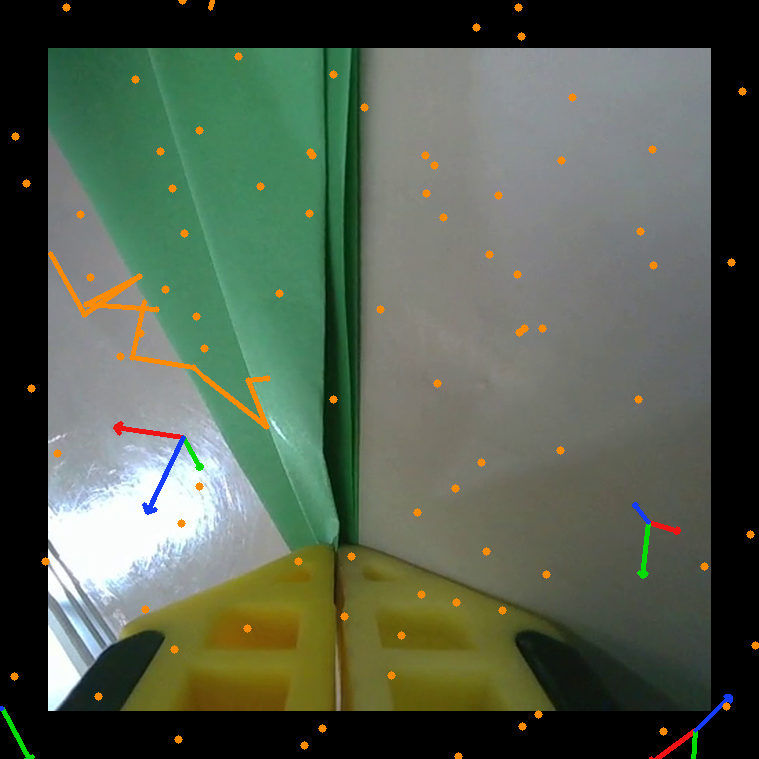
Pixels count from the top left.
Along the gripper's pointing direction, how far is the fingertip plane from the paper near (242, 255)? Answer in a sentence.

The approach-axis offset between the TCP and the paper near (242, 255) is 0.010 meters.

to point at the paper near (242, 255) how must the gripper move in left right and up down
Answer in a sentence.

The alignment correction needed for the paper near (242, 255) in the gripper frame is 0.015 meters to the left and 0.053 meters up.

